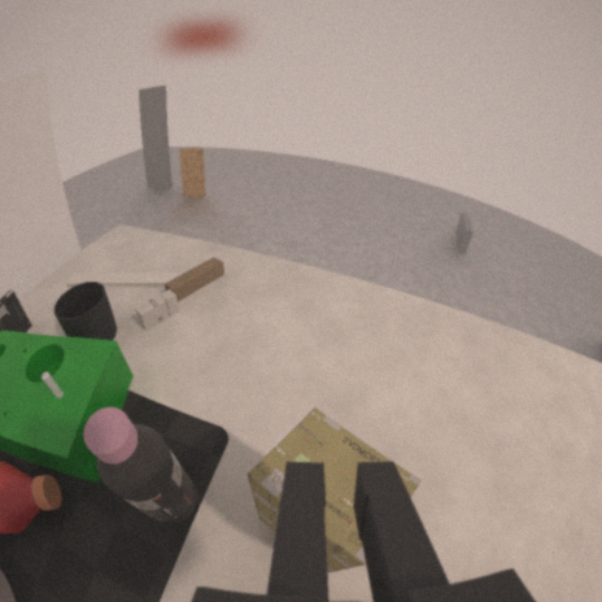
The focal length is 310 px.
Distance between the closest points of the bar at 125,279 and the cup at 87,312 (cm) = 7.2
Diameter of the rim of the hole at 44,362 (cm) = 5.3
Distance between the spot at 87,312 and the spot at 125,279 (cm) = 14.9
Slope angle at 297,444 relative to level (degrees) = 0
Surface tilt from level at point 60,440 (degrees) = 0
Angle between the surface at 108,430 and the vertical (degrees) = 90
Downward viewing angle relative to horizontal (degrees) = 39
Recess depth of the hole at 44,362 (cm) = 2.8
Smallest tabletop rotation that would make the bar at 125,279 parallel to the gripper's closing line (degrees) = 3
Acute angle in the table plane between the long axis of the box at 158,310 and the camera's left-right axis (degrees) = 49
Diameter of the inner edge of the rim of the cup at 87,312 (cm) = 7.0
